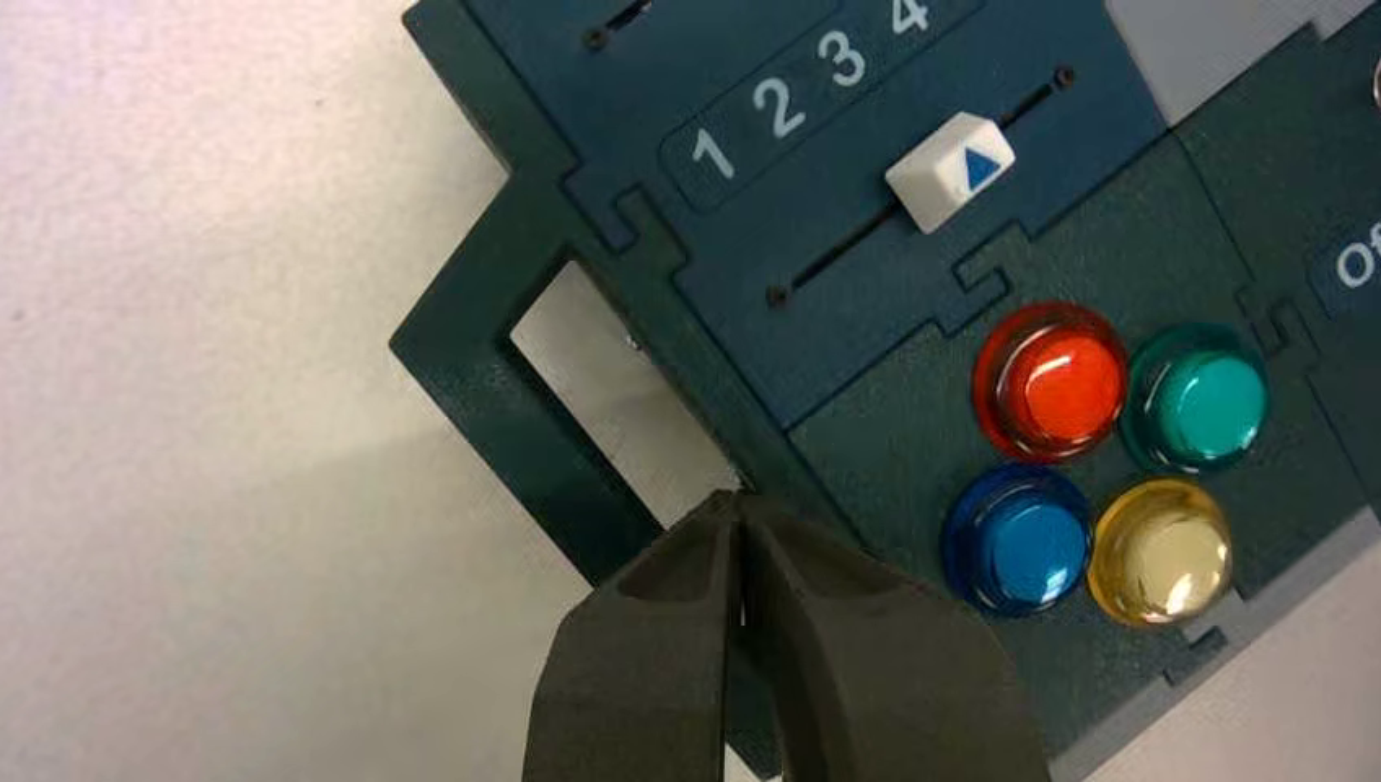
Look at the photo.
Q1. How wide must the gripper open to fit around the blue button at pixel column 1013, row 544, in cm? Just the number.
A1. 3

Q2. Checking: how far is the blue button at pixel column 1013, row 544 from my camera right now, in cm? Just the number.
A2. 13

